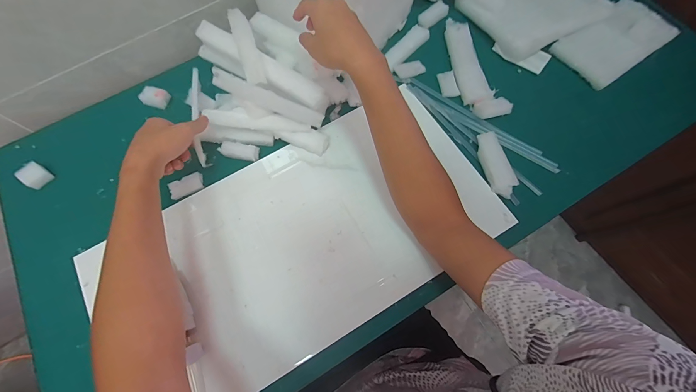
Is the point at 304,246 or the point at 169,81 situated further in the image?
the point at 169,81

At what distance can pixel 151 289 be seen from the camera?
289mm

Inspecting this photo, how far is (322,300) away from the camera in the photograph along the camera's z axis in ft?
1.38

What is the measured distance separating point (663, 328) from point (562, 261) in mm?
371

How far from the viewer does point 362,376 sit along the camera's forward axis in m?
0.49

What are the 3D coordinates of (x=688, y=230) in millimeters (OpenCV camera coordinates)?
(932, 95, 813)

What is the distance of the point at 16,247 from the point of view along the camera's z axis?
0.46 metres

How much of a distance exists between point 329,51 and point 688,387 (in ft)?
1.32

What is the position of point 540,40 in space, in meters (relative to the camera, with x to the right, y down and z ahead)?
(0.350, -0.282, 0.540)

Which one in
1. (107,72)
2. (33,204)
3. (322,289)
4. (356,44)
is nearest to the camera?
(356,44)

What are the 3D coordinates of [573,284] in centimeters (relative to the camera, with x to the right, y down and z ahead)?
(86.7, 33.9, 114.0)

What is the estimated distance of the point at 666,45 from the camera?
1.760ft

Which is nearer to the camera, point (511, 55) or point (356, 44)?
point (356, 44)

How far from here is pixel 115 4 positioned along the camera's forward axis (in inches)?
19.66

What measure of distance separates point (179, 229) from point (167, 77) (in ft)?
0.95

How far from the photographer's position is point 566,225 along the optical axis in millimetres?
1177

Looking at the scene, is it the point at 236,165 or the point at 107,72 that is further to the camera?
the point at 107,72

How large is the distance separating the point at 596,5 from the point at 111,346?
0.86 metres

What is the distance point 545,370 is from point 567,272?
1.14 m

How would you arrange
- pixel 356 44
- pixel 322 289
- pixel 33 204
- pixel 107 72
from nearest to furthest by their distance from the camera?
pixel 356 44, pixel 322 289, pixel 33 204, pixel 107 72

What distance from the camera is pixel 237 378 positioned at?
384 millimetres

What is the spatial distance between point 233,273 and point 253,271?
0.098 feet

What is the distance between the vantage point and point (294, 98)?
17.49 inches
